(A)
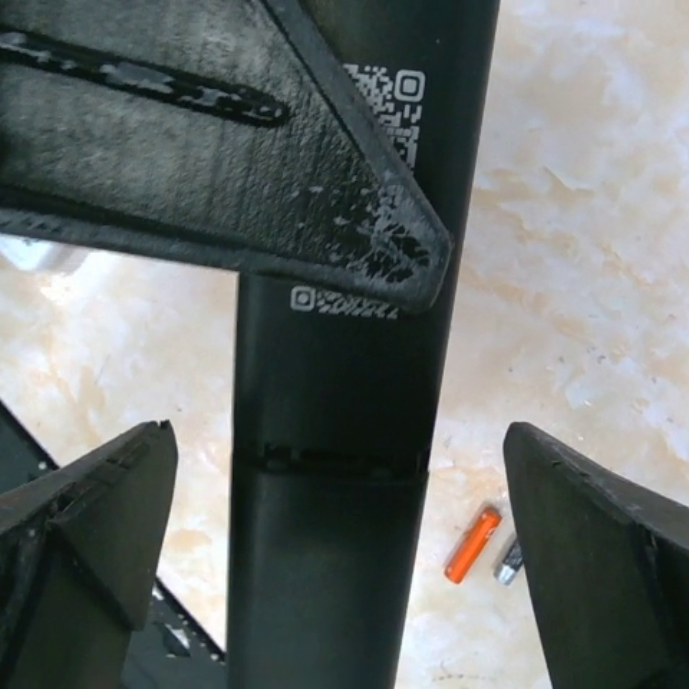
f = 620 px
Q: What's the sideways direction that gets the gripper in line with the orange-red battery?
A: Right
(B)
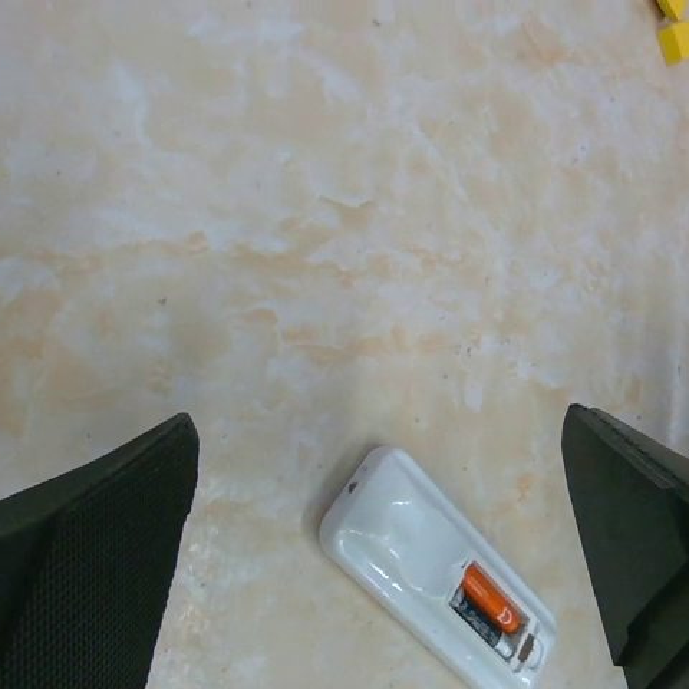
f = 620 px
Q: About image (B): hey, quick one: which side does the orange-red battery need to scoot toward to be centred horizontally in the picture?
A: Left
